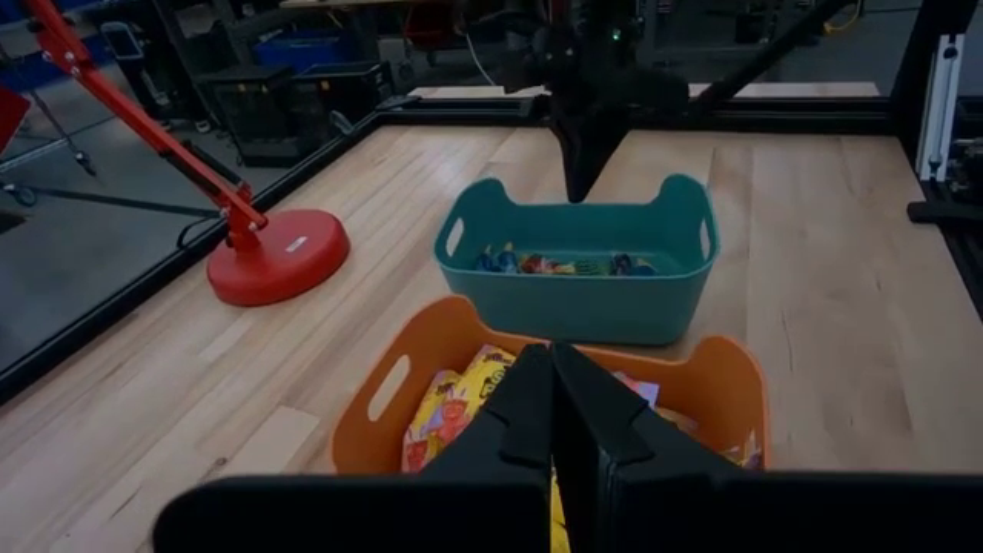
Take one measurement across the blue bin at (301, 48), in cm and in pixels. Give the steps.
True size ≈ 62.7 cm
Edge pixels: (257, 56), (354, 46)
Apparent size = √((354 − 257)² + (56 − 46)²) = 98 px
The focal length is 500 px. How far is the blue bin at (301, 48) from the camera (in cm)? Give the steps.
Distance = focal length × true size ÷ apparent size = 500 × 62.7 ÷ 98 = 319.9 cm
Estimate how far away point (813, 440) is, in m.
0.301
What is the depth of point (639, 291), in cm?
32.8
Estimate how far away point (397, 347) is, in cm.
30.5
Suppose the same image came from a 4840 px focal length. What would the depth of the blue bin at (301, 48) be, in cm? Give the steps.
Distance = focal length × true size ÷ apparent size = 4840 × 62.7 ÷ 98 = 3096.6 cm
